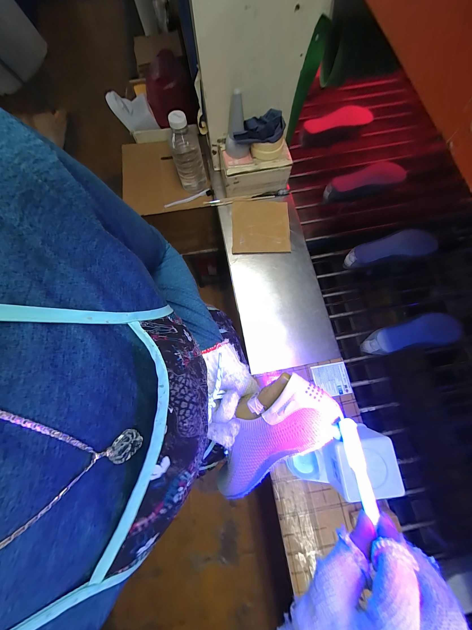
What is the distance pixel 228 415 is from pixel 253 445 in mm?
50

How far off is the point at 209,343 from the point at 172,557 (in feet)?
4.713

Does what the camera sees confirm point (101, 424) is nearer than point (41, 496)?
No

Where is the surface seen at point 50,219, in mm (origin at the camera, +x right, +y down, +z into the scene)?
(-103, -53, 120)

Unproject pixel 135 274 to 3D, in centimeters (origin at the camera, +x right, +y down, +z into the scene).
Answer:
(-8.0, -3.2, 17.4)

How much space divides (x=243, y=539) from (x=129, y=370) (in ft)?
4.848

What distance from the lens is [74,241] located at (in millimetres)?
131

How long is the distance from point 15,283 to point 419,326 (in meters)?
0.747

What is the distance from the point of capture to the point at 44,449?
0.107 meters

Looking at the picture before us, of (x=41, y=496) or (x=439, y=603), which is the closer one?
(x=41, y=496)

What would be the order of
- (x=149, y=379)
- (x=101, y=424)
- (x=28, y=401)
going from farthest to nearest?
1. (x=149, y=379)
2. (x=101, y=424)
3. (x=28, y=401)

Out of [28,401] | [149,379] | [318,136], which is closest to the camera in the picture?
[28,401]

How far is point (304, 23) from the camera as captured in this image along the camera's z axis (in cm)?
50.2

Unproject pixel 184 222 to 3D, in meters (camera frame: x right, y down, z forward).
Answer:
(-0.204, -0.370, 0.868)

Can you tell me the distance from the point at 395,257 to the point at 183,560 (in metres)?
1.710

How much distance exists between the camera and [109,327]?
0.497 feet

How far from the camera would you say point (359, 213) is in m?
0.751

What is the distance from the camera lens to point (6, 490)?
96mm

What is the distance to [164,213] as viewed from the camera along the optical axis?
0.800m

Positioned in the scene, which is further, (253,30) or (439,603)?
(253,30)

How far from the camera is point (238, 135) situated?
1.882 ft

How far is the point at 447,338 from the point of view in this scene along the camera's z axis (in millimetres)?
545

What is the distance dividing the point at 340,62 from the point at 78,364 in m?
0.713
